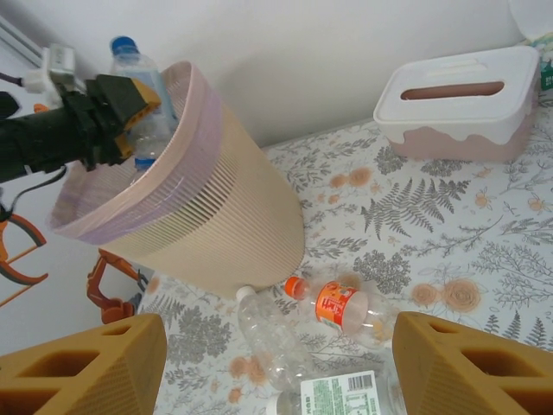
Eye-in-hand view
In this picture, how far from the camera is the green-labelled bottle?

377 millimeters

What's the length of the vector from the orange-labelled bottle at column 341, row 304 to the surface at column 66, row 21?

748 millimeters

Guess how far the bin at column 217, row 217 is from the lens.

425 millimeters

